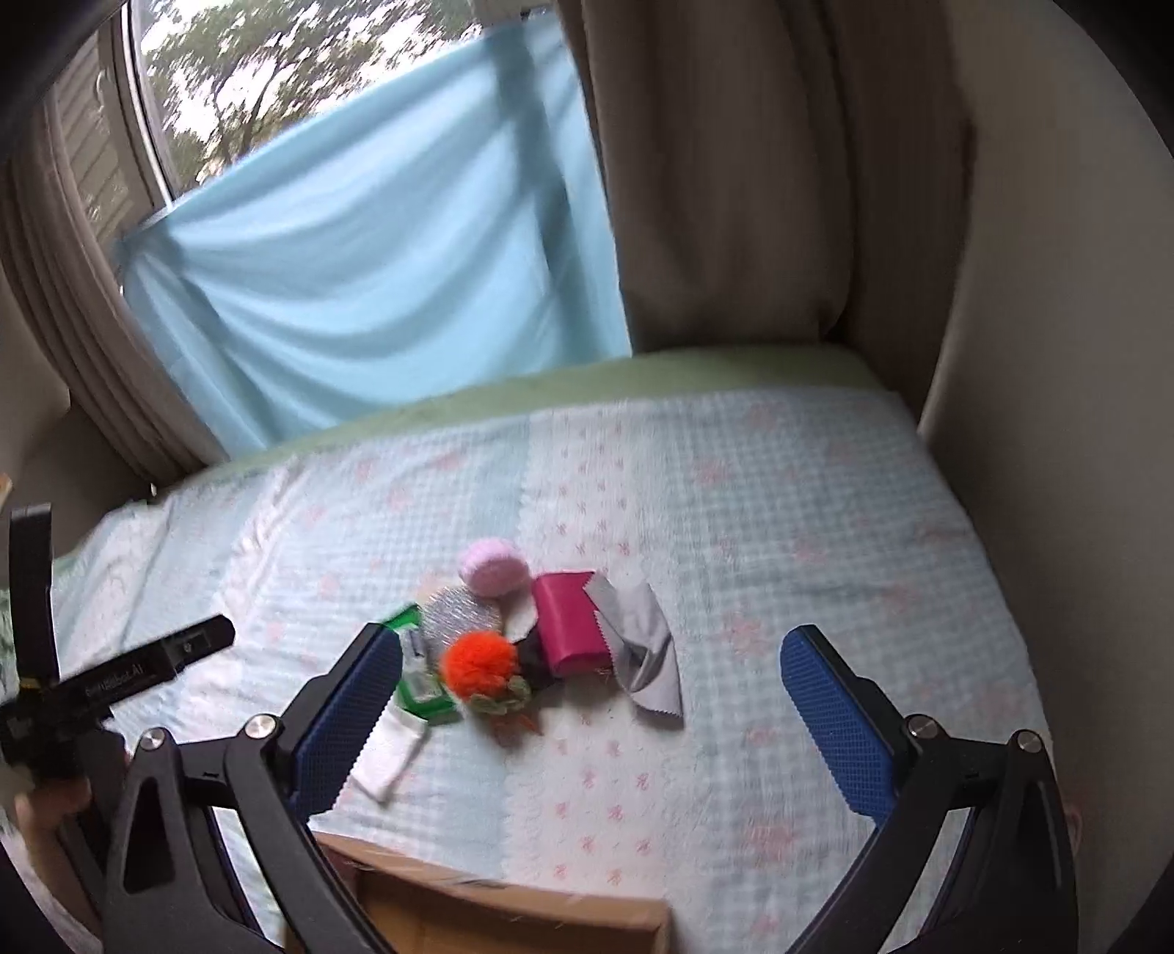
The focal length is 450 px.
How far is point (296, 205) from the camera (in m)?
0.629
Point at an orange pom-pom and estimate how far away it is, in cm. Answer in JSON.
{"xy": [478, 664], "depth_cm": 37.3}
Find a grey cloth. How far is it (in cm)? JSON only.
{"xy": [629, 617], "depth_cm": 43.7}
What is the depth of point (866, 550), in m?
0.410
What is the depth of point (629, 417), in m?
0.610
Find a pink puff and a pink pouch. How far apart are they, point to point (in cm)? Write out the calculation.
Pink puff: pixel (495, 568), depth ≈ 45.2 cm
Pink pouch: pixel (569, 630), depth ≈ 39.0 cm
Offset across the image ≈ 9.0 cm
Depth offset = 45.2 − 39.0 = 6.2 cm
Straight-line distance = √(offset across the image² + depth offset²) = √(9.0² + 6.2²) = 10.9 cm
